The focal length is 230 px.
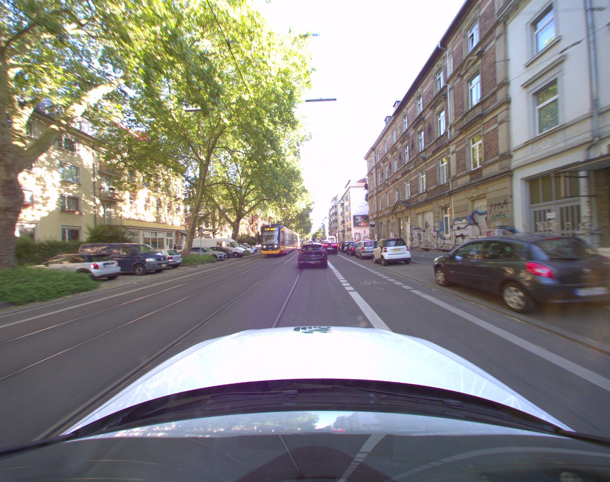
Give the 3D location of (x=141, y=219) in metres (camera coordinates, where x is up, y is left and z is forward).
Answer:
(2.52, 21.62, 29.37)

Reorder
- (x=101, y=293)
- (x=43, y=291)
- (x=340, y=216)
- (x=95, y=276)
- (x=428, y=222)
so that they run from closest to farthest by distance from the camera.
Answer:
(x=43, y=291) < (x=101, y=293) < (x=95, y=276) < (x=428, y=222) < (x=340, y=216)

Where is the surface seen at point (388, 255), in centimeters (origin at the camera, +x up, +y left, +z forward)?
(-86, -450, 1296)

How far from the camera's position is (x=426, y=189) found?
19.9m

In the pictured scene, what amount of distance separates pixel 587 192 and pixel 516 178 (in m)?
3.19

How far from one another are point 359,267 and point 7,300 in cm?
1357

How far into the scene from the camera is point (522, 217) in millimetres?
10994

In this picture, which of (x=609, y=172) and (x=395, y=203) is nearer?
(x=609, y=172)

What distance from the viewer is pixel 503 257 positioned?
4.85 m

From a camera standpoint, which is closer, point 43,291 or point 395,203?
point 43,291

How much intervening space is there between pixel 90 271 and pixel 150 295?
21.4ft

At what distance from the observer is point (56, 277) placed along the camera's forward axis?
335 inches

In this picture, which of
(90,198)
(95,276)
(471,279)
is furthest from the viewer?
(90,198)

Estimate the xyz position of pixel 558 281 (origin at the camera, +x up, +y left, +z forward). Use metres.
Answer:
(-0.74, -4.49, 4.11)

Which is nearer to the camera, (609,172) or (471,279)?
(471,279)

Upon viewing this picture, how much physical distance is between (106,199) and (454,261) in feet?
103

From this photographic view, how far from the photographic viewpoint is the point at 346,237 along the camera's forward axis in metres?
67.5

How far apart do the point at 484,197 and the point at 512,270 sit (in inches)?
456

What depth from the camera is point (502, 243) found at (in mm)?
4993

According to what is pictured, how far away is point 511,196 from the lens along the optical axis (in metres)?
11.5

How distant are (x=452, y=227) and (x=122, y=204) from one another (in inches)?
1332

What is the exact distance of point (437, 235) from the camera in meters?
18.7

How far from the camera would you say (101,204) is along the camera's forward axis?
2392 cm
